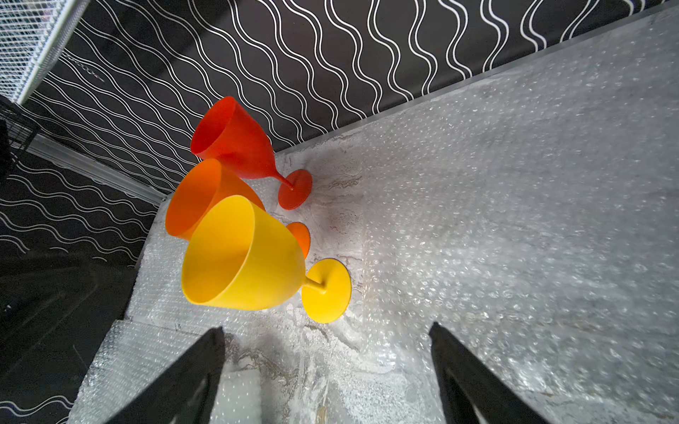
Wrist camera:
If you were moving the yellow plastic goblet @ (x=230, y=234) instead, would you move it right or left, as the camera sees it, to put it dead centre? right
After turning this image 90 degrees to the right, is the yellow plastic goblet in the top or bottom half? top
